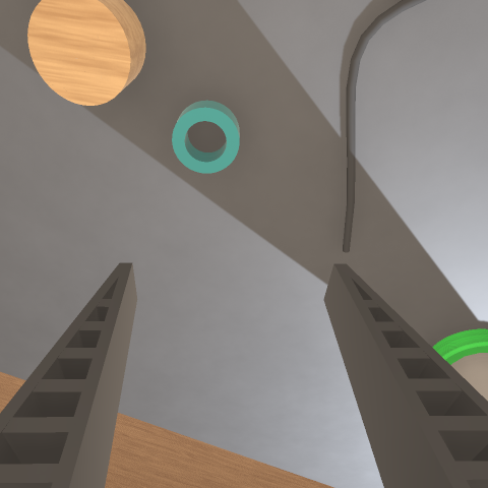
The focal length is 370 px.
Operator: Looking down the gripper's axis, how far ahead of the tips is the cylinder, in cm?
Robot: about 16.7 centimetres
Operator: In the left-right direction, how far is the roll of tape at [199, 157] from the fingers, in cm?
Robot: left by 1.2 centimetres
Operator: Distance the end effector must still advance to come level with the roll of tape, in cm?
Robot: about 19.2 centimetres
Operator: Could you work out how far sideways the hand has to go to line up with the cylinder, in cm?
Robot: left by 7.9 centimetres
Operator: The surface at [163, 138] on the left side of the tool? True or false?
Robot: true
